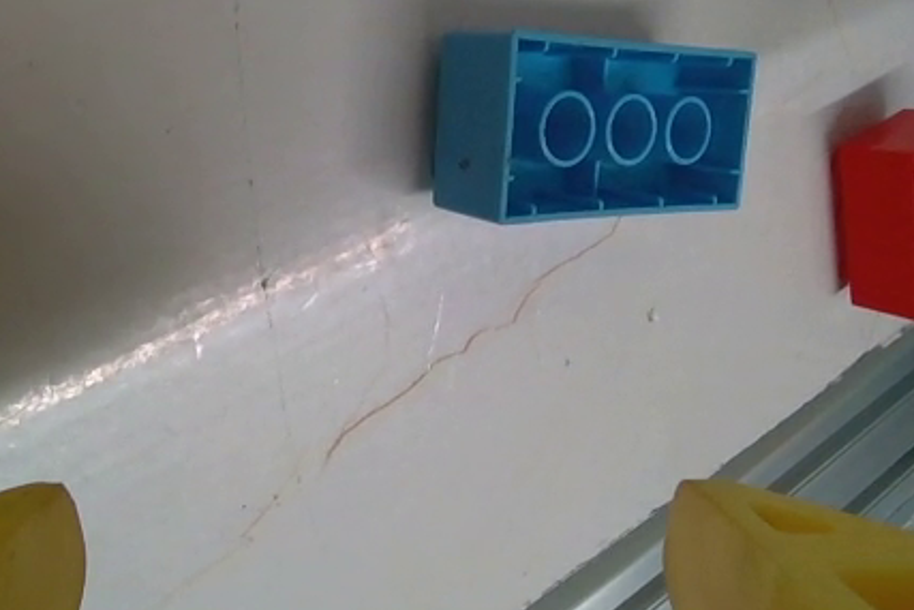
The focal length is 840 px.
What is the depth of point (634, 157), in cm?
15.4
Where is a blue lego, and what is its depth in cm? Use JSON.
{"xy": [559, 127], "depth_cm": 15.0}
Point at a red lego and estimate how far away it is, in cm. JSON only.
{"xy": [906, 176], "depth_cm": 20.9}
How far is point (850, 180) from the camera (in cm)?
22.2
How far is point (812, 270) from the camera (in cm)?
23.0
